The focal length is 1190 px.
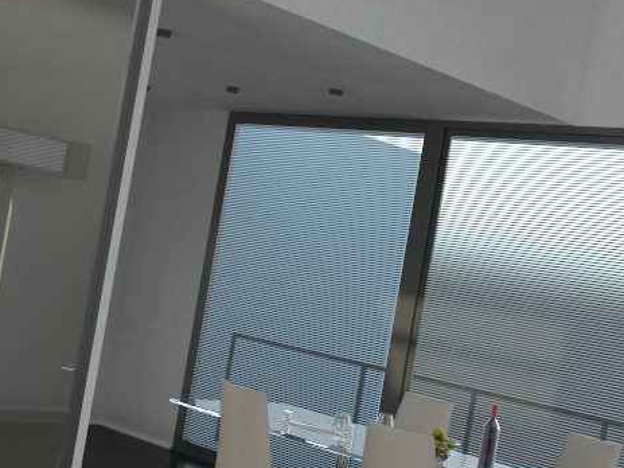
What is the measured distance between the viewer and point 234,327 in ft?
29.7

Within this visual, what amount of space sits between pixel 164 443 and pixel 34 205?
16.4ft

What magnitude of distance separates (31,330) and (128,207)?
5.21m

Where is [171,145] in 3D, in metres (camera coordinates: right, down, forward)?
(-1.16, -0.73, 9.78)

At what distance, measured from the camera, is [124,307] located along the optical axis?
9889 millimetres

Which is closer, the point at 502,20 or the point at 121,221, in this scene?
the point at 121,221

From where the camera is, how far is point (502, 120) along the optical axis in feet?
25.2

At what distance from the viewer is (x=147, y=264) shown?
32.1ft

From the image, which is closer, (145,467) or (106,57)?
(106,57)

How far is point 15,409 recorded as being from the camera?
185 inches

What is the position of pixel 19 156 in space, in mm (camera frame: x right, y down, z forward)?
(-1144, -303, 4592)

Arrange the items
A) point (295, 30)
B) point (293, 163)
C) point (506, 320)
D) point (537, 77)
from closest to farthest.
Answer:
point (295, 30), point (537, 77), point (506, 320), point (293, 163)

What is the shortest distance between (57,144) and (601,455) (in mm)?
3186

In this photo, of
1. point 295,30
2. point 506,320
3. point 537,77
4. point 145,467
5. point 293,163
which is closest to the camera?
point 295,30

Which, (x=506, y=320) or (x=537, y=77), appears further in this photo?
(x=506, y=320)

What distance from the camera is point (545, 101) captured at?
7.15m

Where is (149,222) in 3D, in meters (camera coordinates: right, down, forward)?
(-1.35, -0.10, 9.83)

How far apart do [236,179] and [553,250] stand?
280cm

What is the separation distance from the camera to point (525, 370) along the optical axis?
7.45m

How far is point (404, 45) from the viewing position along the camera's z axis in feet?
20.0

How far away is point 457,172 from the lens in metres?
7.96

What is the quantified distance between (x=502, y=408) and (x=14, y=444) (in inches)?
143

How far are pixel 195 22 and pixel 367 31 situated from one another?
879mm
